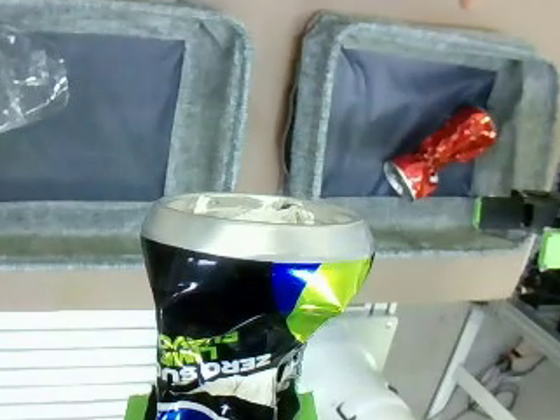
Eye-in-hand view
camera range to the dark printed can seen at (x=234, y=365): 12 centimeters
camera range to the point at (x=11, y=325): 74 centimeters
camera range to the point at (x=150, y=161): 58 centimeters
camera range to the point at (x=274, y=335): 12 centimeters
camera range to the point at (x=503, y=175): 71 centimeters
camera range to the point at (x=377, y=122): 66 centimeters
